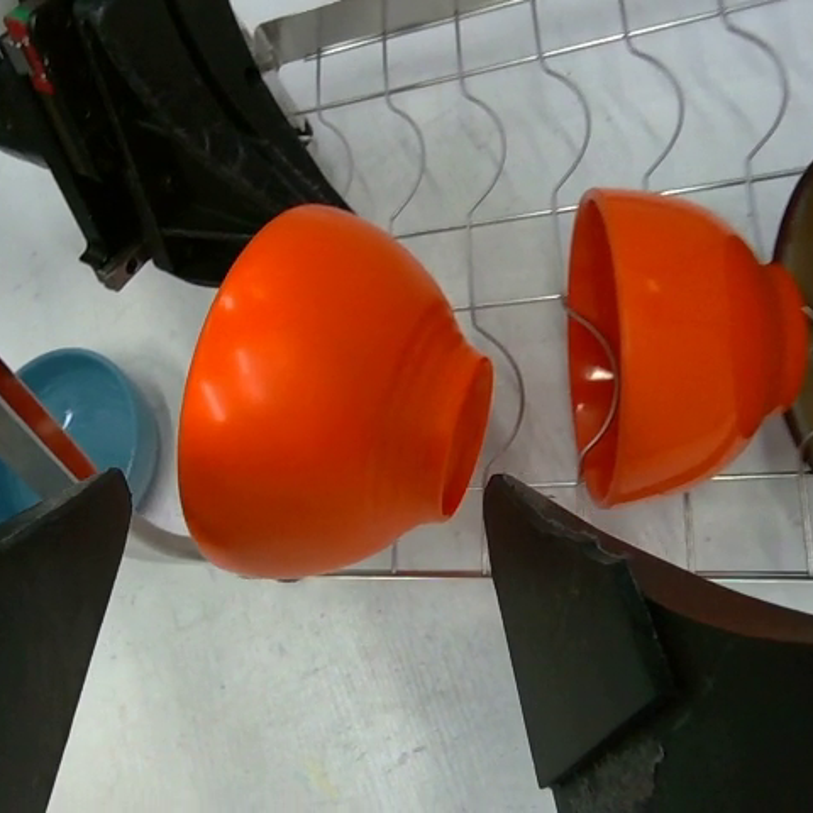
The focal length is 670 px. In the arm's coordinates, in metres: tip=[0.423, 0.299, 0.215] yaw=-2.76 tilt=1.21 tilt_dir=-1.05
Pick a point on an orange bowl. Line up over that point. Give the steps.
Orange bowl: pixel (703, 329)
Going straight down, the gripper lands at: (312, 493)
Error right in the picture: about 0.097 m
Error up in the picture: about 0.052 m
Picture right, in the arm's axes = (cos(yaw), sin(yaw)) = (cos(-2.76), sin(-2.76)) = (-0.928, -0.372)
Picture up, in the arm's axes = (-sin(yaw), cos(yaw)) = (0.372, -0.928)
Move = error right * picture right + error up * picture up = 0.097 * (-0.928, -0.372) + 0.052 * (0.372, -0.928) = (-0.071, -0.084) m
New position = tip + move = (0.423, 0.299) + (-0.071, -0.084) = (0.352, 0.215) m
Distance to move = sqrt((-0.071)^2 + (-0.084)^2) = 0.110 m
Already lined up (within 0.02 m)? 0.110 >= 0.02, so no
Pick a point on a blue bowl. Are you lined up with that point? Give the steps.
Blue bowl: pixel (87, 393)
Going straight down, the gripper lands at: (312, 493)
Error right in the picture: about -0.217 m
Error up in the picture: about 0.103 m
Picture right, in the arm's axes = (cos(yaw), sin(yaw)) = (cos(-2.76), sin(-2.76)) = (-0.928, -0.372)
Picture up, in the arm's axes = (-sin(yaw), cos(yaw)) = (0.372, -0.928)
Move = error right * picture right + error up * picture up = -0.217 * (-0.928, -0.372) + 0.103 * (0.372, -0.928) = (0.240, -0.015) m
New position = tip + move = (0.423, 0.299) + (0.240, -0.015) = (0.663, 0.284) m
Distance to move = sqrt(0.240^2 + (-0.015)^2) = 0.240 m
Lined up (within 0.02 m)? 0.240 >= 0.02, so no
